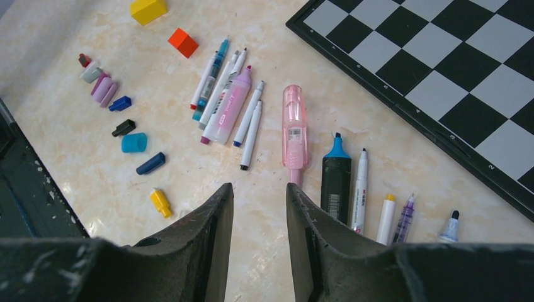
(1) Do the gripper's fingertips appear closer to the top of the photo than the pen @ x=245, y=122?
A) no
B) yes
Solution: A)
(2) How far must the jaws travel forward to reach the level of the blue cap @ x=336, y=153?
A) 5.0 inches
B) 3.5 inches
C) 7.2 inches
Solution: B)
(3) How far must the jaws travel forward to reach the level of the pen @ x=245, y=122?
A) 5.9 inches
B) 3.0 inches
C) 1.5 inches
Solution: A)
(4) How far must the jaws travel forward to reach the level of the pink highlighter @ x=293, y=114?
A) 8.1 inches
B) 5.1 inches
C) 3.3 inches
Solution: B)
